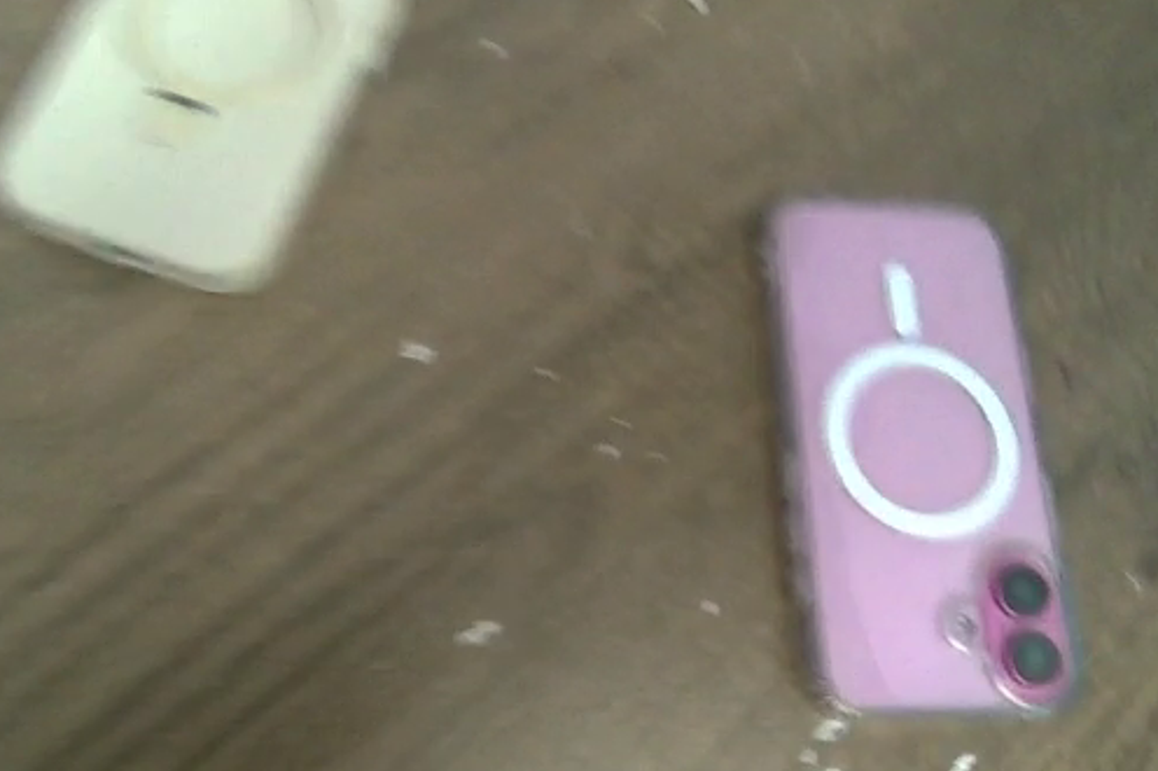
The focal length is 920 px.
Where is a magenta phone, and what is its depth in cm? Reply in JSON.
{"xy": [935, 596], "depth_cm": 23.8}
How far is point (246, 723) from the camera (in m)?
0.218
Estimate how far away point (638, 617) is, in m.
0.237
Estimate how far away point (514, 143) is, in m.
0.270
